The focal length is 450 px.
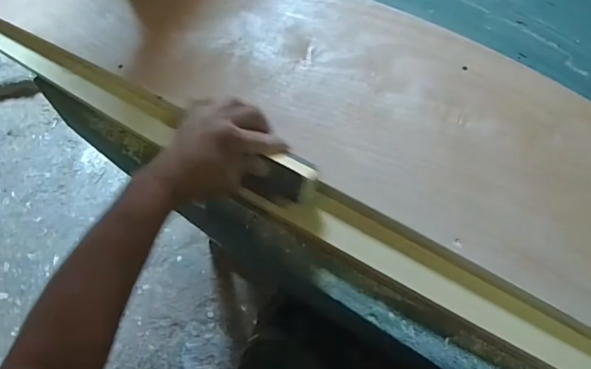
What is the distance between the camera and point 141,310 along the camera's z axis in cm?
113.9

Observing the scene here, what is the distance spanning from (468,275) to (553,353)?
14.1cm

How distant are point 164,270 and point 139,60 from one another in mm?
719

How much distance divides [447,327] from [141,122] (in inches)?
18.47

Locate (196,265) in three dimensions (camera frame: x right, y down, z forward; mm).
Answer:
(-274, 225, 1209)

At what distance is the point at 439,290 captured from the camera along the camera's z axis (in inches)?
18.05

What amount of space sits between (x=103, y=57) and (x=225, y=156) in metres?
0.333

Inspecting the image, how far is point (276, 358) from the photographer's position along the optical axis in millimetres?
596

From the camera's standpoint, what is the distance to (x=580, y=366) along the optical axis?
403mm

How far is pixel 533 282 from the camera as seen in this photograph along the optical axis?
43.1cm

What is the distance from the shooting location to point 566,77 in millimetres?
604

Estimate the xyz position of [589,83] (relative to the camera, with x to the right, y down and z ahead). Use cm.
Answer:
(47.6, -16.5, 59.7)

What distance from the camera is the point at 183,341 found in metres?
1.103

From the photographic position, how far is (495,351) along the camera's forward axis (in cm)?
43.8

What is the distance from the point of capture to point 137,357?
108.7 cm

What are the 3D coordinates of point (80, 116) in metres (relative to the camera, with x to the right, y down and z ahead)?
(-0.346, -0.112, 0.657)
